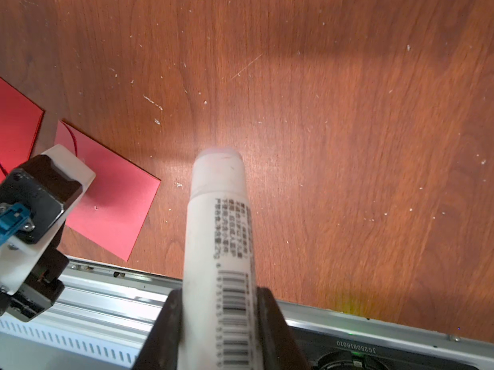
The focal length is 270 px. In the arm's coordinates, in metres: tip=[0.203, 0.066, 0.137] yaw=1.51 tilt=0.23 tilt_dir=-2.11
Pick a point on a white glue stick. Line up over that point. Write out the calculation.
White glue stick: at (219, 349)
Going straight down, the gripper lands at: (258, 163)
Offset right in the picture ≈ 0.004 m
Offset up in the picture ≈ 0.015 m, ignoring height (the point only appears below the landing spot because of the viewpoint)
Picture right, in the arm's axes = (cos(yaw), sin(yaw)) = (cos(1.51), sin(1.51)) = (0.061, 0.998)
Picture up, in the arm's axes = (-sin(yaw), cos(yaw)) = (-0.998, 0.061)
Move = offset right × picture right + offset up × picture up = 0.004 × (0.061, 0.998) + 0.015 × (-0.998, 0.061) = (-0.015, 0.005) m
Goal = tip + move = (0.203, 0.066) + (-0.015, 0.005) = (0.188, 0.071) m
Distance to move = √((-0.015)² + 0.005²) = 0.016 m
Lined up to begin with (within 0.02 m)? 0.016 < 0.02, so yes
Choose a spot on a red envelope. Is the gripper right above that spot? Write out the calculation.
Red envelope: at (110, 212)
Going straight down, the gripper lands at: (258, 163)
Offset right in the picture ≈ -0.143 m
Offset up in the picture ≈ -0.065 m
Picture right, in the arm's axes = (cos(yaw), sin(yaw)) = (cos(1.51), sin(1.51)) = (0.061, 0.998)
Picture up, in the arm's axes = (-sin(yaw), cos(yaw)) = (-0.998, 0.061)
Move = offset right × picture right + offset up × picture up = -0.143 × (0.061, 0.998) + (-0.065) × (-0.998, 0.061) = (0.056, -0.147) m
Goal = tip + move = (0.203, 0.066) + (0.056, -0.147) = (0.259, -0.081) m
Distance to move = √(0.056² + (-0.147)²) = 0.157 m
Lined up (within 0.02 m)? 0.157 ≥ 0.02, so no
